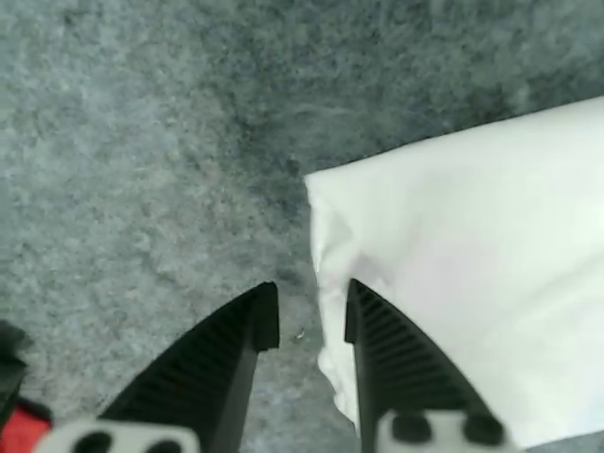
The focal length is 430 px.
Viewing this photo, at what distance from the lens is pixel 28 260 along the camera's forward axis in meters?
0.156

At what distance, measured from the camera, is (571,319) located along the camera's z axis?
160 mm

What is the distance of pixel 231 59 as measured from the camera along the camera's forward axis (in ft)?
0.414

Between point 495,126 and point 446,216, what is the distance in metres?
0.033

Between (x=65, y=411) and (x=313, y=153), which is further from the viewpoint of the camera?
(x=65, y=411)

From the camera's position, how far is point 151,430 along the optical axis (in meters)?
0.073

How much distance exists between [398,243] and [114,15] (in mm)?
111

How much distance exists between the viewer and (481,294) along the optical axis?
157 millimetres

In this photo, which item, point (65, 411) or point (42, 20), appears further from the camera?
point (65, 411)

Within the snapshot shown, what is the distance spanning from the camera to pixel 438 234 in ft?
0.485

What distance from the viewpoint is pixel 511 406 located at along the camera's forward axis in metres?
0.179

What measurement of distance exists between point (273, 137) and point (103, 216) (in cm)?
6.5

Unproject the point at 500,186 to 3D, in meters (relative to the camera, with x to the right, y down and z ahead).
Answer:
(0.069, -0.013, 0.145)

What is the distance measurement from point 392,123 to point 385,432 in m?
0.095

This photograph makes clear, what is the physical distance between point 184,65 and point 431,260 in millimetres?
102

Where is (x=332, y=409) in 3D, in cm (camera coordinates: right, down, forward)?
(1.8, 8.5, 19.8)

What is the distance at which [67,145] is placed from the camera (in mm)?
136

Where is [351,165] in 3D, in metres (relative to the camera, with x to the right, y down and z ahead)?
(0.019, -0.019, 0.144)

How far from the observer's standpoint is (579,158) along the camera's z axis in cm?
13.9

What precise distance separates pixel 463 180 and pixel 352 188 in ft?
0.122
